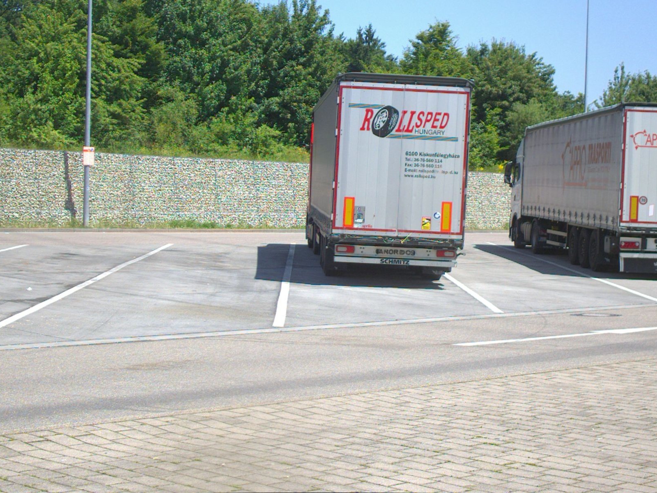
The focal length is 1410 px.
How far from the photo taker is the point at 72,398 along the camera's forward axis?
11.1m

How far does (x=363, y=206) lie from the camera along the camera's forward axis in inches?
1049

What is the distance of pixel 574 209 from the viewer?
38.9 m

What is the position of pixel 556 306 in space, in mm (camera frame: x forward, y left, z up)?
(23855, -3860, -1011)

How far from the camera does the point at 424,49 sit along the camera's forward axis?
7059 centimetres

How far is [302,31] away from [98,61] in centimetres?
1222

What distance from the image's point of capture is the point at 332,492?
715 centimetres

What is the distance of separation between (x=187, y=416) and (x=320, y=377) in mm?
3676

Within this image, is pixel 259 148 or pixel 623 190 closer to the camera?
pixel 623 190

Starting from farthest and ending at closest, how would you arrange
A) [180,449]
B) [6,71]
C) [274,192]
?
1. [274,192]
2. [6,71]
3. [180,449]

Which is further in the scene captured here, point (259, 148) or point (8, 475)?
point (259, 148)

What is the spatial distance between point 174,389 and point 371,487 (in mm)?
4760

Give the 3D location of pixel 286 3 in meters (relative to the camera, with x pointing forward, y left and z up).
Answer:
(61.98, 1.85, 10.62)

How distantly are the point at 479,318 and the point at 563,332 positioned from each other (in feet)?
9.85

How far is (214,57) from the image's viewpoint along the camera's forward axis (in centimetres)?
5663

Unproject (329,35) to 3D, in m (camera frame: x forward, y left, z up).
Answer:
(61.12, -0.02, 9.09)

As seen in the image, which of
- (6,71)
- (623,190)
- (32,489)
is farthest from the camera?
(6,71)

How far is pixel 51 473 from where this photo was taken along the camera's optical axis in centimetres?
735

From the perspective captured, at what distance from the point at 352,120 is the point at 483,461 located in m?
21.0

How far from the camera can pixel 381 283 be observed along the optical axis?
27.4 meters

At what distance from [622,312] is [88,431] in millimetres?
16046

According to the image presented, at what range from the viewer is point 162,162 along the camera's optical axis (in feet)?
167

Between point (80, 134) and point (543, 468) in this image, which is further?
point (80, 134)
